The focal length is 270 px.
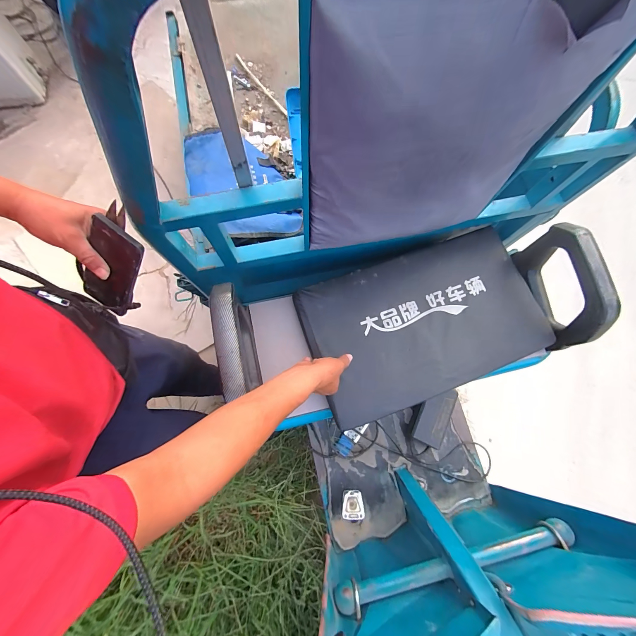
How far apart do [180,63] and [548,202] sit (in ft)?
5.318

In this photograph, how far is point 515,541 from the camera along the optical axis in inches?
27.00

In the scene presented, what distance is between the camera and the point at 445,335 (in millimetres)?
678

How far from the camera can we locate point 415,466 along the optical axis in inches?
39.42

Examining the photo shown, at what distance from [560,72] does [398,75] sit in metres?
0.202

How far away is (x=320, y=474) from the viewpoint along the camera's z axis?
3.221ft

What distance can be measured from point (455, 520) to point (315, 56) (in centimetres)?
127.4

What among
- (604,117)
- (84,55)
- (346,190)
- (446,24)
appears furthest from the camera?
(604,117)

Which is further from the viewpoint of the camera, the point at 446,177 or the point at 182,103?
the point at 182,103

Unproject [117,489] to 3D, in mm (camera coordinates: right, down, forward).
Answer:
(-178, 152, 241)

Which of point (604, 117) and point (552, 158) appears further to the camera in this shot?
point (604, 117)

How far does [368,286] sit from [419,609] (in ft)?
2.419

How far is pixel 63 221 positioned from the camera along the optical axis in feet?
1.250

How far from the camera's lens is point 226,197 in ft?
1.486

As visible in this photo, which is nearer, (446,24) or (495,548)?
(446,24)

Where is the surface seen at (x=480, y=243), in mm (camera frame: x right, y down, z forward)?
(449, -206, 750)

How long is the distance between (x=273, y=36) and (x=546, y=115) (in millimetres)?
1666

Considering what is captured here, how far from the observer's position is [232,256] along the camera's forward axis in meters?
0.590

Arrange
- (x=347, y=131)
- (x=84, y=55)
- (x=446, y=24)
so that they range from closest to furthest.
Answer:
1. (x=84, y=55)
2. (x=446, y=24)
3. (x=347, y=131)

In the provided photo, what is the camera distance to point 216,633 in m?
0.822

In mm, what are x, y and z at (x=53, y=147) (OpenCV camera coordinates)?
(-1727, -1116, 1772)

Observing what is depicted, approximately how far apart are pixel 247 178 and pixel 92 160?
2.040 meters

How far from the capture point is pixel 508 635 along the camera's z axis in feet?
1.684
